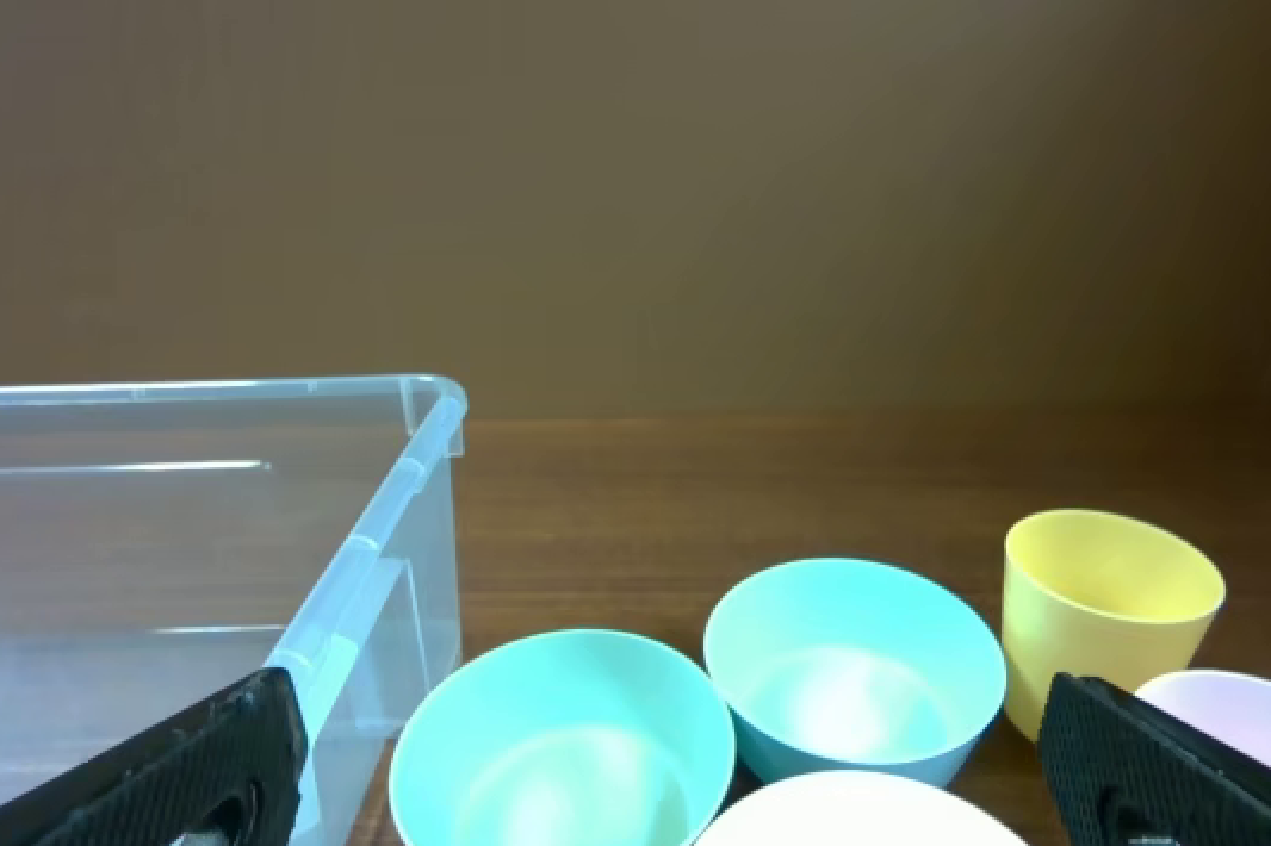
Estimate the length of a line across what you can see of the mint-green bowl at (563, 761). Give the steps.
True span ~ 11.8 cm
Edge pixels: (399, 743), (733, 743)
Span in pixels = 733 - 399 = 334 px
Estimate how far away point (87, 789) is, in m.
0.063
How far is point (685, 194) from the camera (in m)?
0.568
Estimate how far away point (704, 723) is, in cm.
29.5
